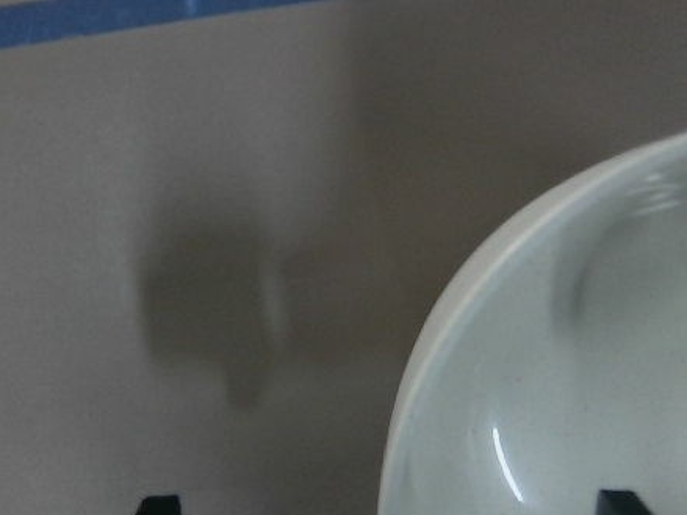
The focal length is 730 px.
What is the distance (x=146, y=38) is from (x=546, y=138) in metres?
0.104

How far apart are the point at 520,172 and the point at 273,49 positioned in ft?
0.232

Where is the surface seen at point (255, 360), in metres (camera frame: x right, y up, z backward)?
(-0.024, -0.028, -0.194)

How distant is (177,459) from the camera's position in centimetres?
19.9

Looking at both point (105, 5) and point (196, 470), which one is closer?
point (105, 5)

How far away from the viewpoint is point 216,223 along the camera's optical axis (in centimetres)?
18.6

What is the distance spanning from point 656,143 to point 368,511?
0.416ft

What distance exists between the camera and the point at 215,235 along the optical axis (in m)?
0.187

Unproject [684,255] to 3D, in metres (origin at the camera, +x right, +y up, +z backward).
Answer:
(0.088, 0.000, -0.189)

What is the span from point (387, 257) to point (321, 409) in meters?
0.046

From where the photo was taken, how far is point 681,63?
0.187 m

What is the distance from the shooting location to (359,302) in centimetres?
19.3

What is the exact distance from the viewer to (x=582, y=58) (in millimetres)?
185

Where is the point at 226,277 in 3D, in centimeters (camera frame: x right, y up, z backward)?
(-3.1, -0.5, -18.9)

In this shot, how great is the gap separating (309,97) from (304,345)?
2.55 inches

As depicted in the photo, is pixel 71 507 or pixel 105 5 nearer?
pixel 105 5

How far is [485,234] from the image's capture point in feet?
0.630

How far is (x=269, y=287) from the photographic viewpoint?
7.50 inches

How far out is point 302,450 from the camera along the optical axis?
0.657 feet
